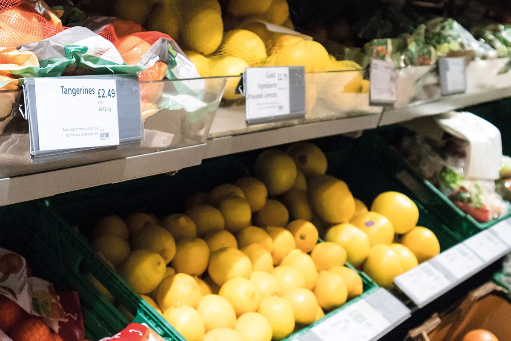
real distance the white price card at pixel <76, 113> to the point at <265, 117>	341 mm
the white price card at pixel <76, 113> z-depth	878 mm
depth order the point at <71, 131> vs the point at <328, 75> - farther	The point at <328, 75>
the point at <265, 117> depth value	1131 mm
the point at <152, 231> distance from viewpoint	1242 mm
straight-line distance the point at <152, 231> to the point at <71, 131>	397 mm
